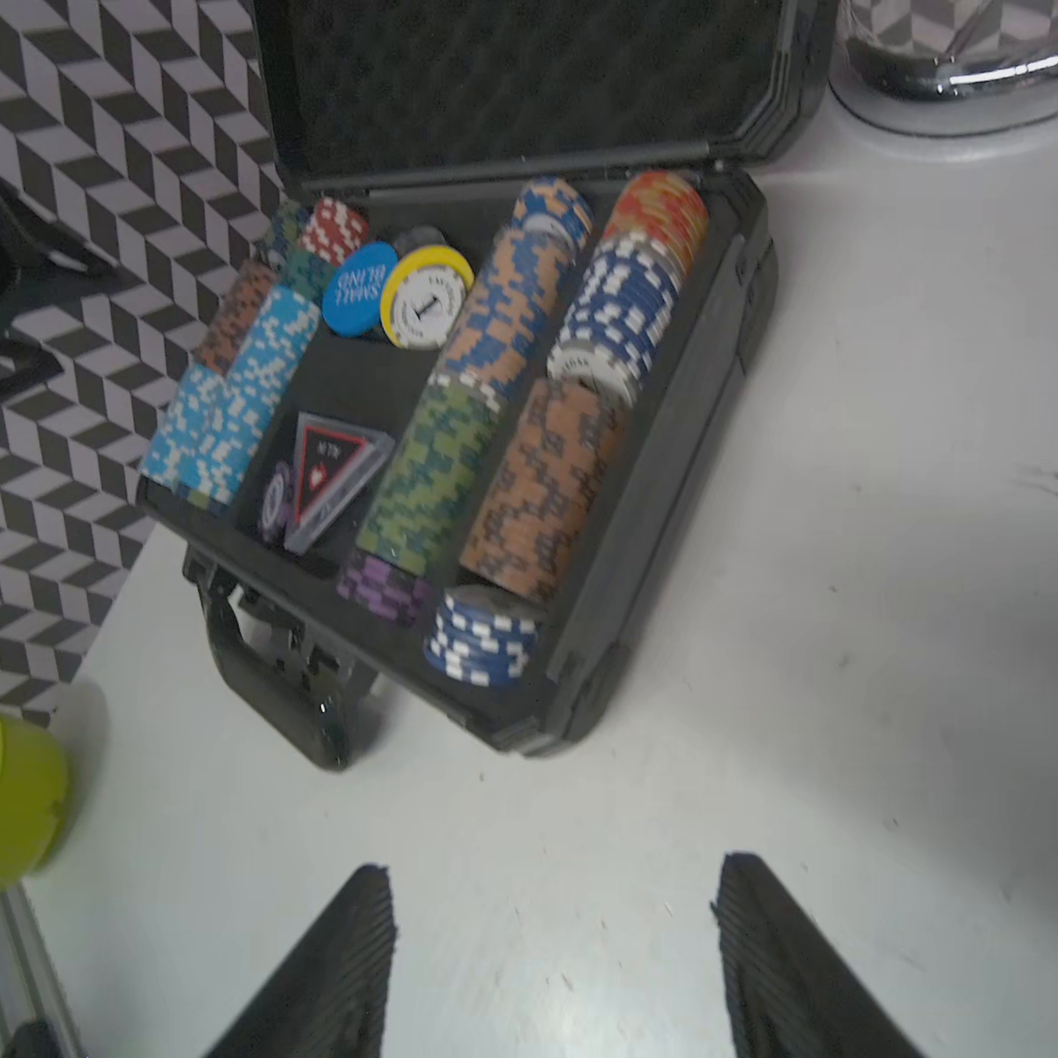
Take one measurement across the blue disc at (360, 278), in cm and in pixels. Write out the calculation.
Real size ≈ 5.1 cm
Edge pixels: (343, 335), (371, 243)
Apparent size = √((371 − 343)² + (335 − 243)²) = 96 px
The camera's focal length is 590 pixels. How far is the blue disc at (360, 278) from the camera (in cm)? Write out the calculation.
Distance from the camera = focal length × real size ÷ apparent size = 590 × 5.1 ÷ 96 = 31.3 cm
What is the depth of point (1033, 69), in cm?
21.1
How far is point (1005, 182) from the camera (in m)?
0.216
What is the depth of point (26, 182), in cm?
41.1
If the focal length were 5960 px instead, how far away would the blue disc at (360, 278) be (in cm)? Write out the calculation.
Distance from the camera = focal length × real size ÷ apparent size = 5960 × 5.1 ÷ 96 = 316.6 cm
